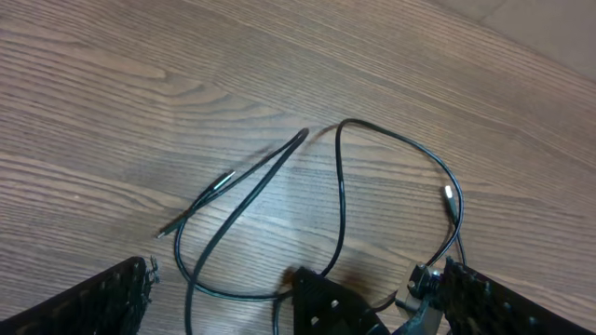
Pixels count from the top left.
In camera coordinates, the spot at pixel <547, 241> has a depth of 0.437 m.
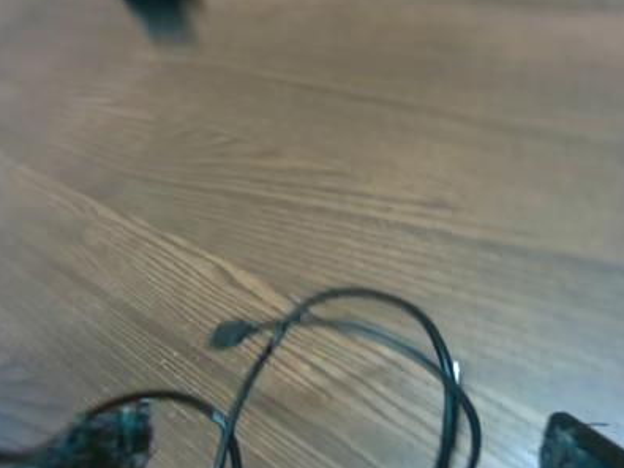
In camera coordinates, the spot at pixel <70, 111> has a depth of 0.683 m.
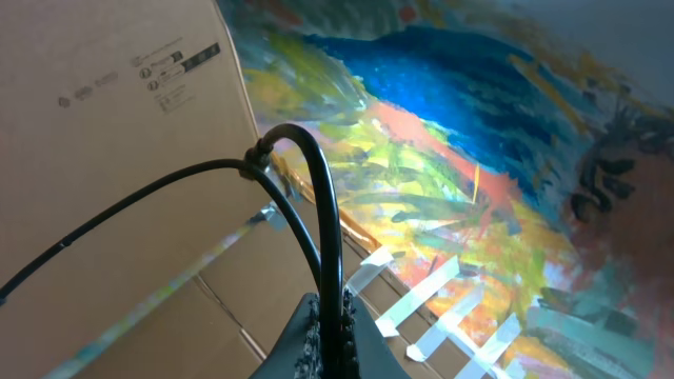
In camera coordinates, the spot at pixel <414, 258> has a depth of 1.040 m.
